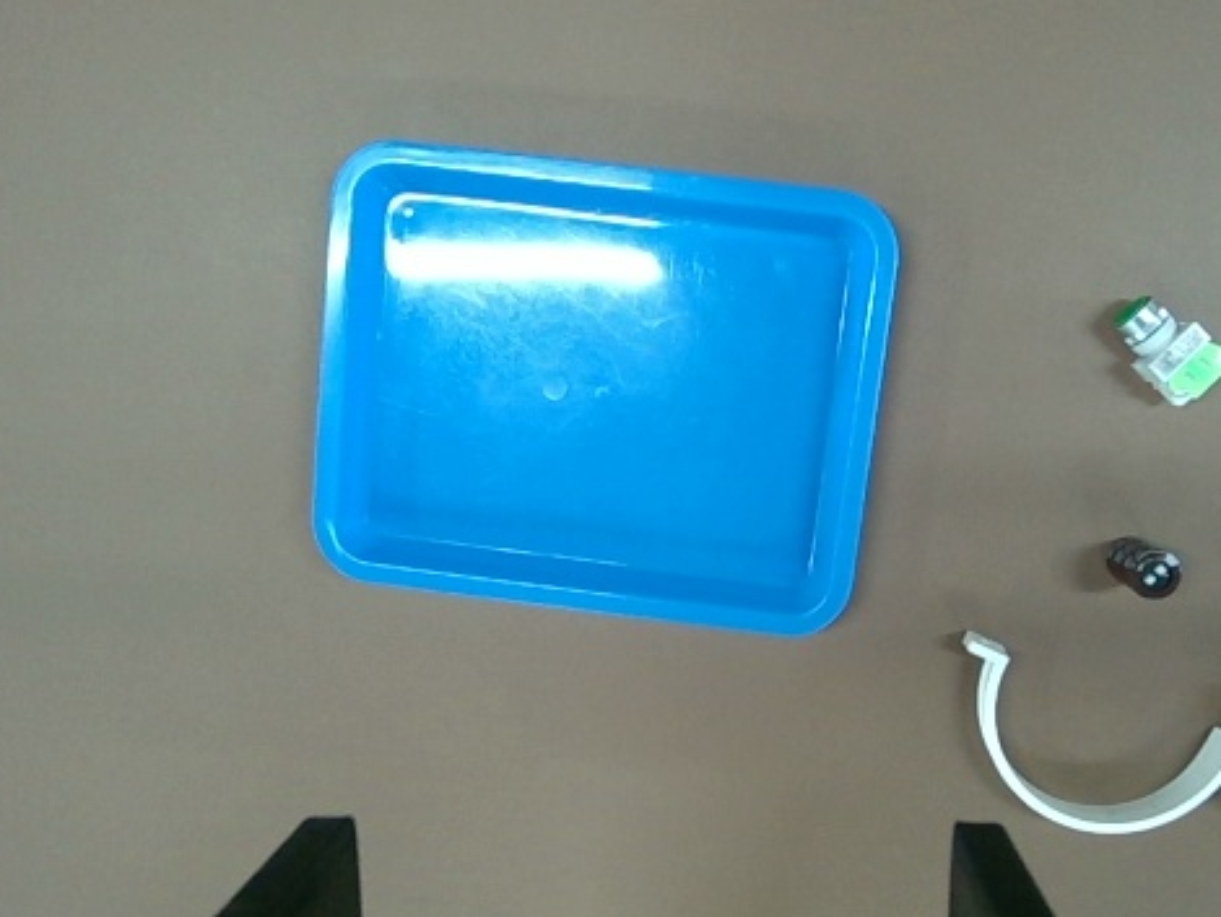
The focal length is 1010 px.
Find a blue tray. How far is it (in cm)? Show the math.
Position in the image: (601, 377)
Edge pixels: (323, 356), (875, 419)
Apparent size = sqrt((875 - 323)**2 + (419 - 356)**2) = 556 px
Actual size ~ 33.3 cm
Distance from the camera = focal length * actual size / apparent size = 1010 * 33.3 / 556 = 60.5 cm
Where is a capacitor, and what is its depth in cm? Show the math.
Position in the image: (1139, 565)
Edge pixels: (1107, 554), (1178, 581)
Apparent size = sqrt((1178 - 1107)**2 + (581 - 554)**2) = 76 px
Actual size ~ 4.2 cm
Distance from the camera = focal length * actual size / apparent size = 1010 * 4.2 / 76 = 55.8 cm
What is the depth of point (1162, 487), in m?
0.618
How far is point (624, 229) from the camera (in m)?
0.608
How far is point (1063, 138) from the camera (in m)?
0.589
